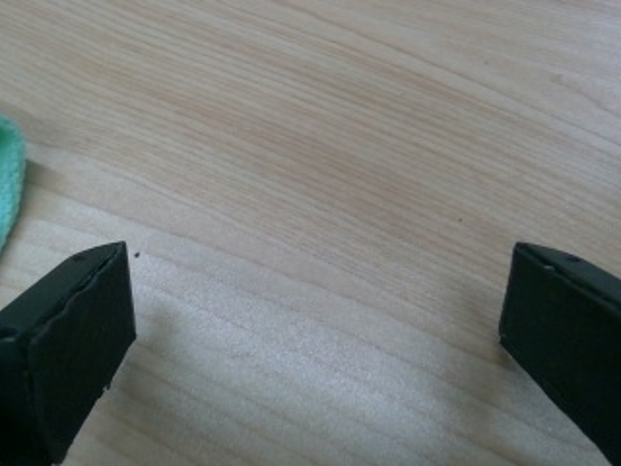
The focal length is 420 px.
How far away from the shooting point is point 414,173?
0.125 m

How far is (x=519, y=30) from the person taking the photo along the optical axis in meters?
0.152

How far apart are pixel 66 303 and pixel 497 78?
14.0 cm

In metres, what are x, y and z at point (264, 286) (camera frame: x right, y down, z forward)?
(-0.012, 0.014, 0.108)

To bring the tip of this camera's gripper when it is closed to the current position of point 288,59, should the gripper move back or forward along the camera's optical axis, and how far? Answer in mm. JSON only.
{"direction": "forward", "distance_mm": 29}

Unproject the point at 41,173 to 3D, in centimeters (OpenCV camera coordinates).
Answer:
(-7.9, -1.7, 11.8)

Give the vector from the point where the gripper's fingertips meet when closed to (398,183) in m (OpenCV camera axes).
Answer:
(0.024, -0.021, 0.010)

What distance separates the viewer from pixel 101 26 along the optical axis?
0.145 m

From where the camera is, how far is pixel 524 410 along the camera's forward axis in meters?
0.099

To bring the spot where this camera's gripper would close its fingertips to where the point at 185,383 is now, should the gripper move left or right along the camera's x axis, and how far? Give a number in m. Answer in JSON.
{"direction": "left", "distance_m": 0.030}

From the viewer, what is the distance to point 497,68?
14.4 cm

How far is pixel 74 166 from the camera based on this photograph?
120 millimetres

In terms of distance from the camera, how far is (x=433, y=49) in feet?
0.480

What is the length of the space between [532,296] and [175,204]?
3.50 inches

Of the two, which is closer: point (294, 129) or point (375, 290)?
point (375, 290)

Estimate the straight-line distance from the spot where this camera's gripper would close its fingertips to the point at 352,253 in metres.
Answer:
0.010

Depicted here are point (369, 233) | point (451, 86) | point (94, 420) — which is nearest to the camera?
point (94, 420)

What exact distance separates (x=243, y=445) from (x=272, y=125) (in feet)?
0.291

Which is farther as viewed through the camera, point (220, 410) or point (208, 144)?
point (208, 144)

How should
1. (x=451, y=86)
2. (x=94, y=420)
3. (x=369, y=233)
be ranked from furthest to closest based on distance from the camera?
(x=451, y=86)
(x=369, y=233)
(x=94, y=420)

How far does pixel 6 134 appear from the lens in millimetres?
109

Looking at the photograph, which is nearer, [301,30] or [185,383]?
[185,383]

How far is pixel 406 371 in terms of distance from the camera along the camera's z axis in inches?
3.98

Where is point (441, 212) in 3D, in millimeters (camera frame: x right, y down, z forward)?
(36, -6, 120)

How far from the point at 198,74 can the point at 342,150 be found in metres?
0.055

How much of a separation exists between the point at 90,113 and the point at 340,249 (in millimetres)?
90

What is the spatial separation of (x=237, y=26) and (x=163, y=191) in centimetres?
7.0
